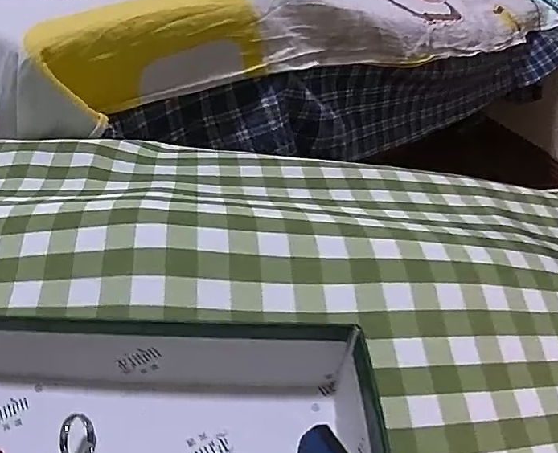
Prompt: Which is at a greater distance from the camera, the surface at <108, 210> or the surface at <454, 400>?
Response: That would be the surface at <108, 210>.

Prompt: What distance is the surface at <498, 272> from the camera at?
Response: Roughly 0.249 m from the viewpoint.

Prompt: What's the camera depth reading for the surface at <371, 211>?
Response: Approximately 0.300 m.

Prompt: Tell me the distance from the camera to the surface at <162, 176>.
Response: Estimated at 0.314 m.

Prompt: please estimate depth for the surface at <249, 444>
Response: Around 0.159 m.

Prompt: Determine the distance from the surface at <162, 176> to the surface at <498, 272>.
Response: It's about 0.212 m.

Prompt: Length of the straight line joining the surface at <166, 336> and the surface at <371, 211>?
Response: Straight line: 0.176 m.

